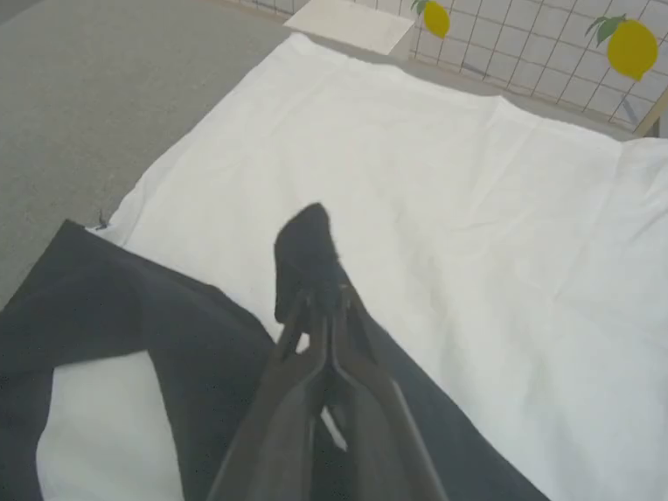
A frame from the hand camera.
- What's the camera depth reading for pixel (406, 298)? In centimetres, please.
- 25.3 cm
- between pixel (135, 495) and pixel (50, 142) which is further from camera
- Pixel (50, 142)
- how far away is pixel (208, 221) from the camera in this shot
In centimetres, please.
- 27.6 cm
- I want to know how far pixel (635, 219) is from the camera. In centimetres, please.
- 29.5 cm
